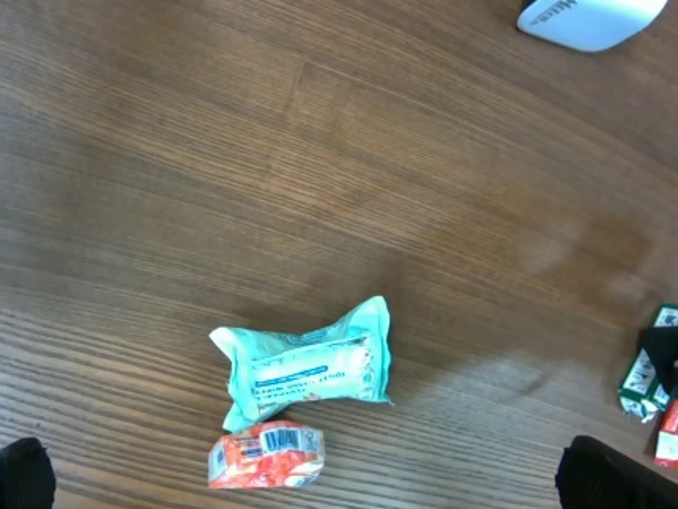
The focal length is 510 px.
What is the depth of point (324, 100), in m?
0.361
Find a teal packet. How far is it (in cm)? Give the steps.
Pixel: (327, 363)
Edges: (231, 378), (387, 348)
Size in pixels = sqrt((387 - 231)^2 + (378 - 348)^2) = 159 px
Physical size: about 10.6 cm
Depth = focal length * physical size / size in pixels = 510 * 10.6 / 159 = 34.0 cm
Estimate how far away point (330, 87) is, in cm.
36.1
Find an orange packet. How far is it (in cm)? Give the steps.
Pixel: (270, 456)
Edges: (210, 454), (324, 454)
Size in pixels = 324 - 210 = 114 px
Physical size: about 7.4 cm
Depth = focal length * physical size / size in pixels = 510 * 7.4 / 114 = 33.1 cm
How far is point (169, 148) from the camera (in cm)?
33.6
